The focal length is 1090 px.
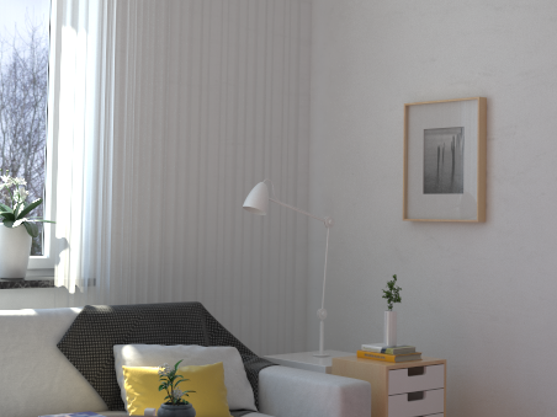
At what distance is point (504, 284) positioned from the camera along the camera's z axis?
447 centimetres

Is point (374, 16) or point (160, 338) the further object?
point (374, 16)

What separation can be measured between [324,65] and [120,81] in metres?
1.16

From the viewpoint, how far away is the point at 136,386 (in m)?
3.93

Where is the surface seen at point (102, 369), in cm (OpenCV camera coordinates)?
(-66, 60, 416)

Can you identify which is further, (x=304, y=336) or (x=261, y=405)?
(x=304, y=336)

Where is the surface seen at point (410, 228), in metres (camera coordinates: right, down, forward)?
(0.59, 0.09, 4.87)

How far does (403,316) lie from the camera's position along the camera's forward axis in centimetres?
490

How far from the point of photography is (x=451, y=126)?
4.64 meters

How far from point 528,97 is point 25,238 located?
6.93ft

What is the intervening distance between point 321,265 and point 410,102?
953mm

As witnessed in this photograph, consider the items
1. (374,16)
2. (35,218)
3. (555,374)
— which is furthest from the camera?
(374,16)

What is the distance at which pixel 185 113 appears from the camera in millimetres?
4809

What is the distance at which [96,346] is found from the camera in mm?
4171

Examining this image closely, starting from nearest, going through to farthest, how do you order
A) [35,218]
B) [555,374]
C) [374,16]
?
1. [555,374]
2. [35,218]
3. [374,16]

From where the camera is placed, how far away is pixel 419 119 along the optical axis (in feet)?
15.7

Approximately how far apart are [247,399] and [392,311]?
2.20 feet

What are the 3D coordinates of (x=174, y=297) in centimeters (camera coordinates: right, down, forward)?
(-45, 38, 478)

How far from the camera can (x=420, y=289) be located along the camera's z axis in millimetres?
4821

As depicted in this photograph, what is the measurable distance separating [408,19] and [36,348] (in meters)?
2.19

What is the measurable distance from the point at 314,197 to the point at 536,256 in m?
1.34

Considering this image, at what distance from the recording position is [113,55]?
4.57 meters
